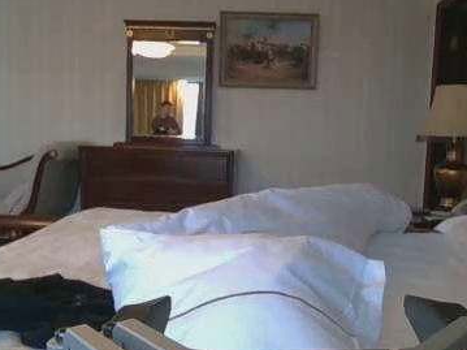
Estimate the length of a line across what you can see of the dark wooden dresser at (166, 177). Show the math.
Real span ≈ 108.3 cm
Endpoints: (81, 175), (233, 179)
Span in the image = √((233 - 81)² + (179 - 175)²) = 152 px
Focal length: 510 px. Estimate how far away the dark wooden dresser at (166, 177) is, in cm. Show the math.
Distance = focal length · real span / span in the image = 510 · 108.3 / 152 = 363.4 cm
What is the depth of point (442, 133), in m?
2.696
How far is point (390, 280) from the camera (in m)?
1.512
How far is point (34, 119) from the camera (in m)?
4.028
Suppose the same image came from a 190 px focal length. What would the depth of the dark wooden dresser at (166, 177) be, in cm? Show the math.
Distance = focal length · real span / span in the image = 190 · 108.3 / 152 = 135.4 cm
